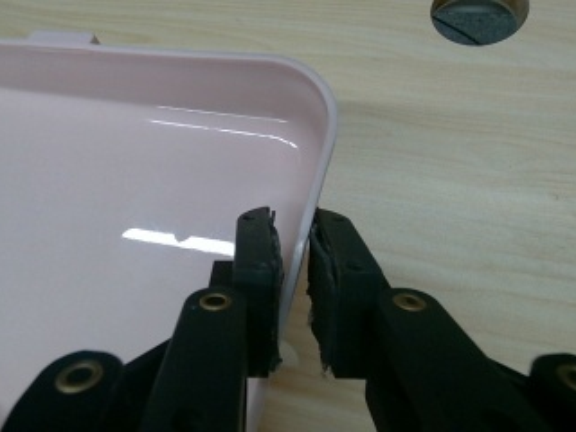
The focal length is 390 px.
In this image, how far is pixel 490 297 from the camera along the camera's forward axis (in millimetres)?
186

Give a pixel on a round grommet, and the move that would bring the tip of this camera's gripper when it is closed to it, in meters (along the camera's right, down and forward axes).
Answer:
[477, 18], offset (0.111, -0.122, 0.125)

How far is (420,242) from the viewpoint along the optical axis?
0.650 ft

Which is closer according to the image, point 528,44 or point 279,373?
point 279,373

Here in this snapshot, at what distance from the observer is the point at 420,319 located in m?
0.07

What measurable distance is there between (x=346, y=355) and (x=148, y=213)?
0.379 ft

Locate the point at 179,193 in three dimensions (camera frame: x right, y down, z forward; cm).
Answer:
(-4.7, -1.0, 16.4)

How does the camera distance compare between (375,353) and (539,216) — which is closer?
(375,353)

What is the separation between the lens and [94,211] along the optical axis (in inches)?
6.60

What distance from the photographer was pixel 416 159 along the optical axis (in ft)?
0.69

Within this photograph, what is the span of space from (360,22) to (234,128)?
12.9 centimetres

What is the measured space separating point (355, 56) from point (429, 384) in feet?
0.71

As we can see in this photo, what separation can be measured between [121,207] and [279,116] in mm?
79

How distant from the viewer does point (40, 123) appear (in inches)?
7.10

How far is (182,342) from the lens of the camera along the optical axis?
60 mm

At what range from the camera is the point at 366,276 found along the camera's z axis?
76 mm

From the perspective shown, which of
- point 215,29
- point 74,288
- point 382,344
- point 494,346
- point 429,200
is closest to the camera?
point 382,344

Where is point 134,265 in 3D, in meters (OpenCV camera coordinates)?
(-0.065, 0.021, 0.160)
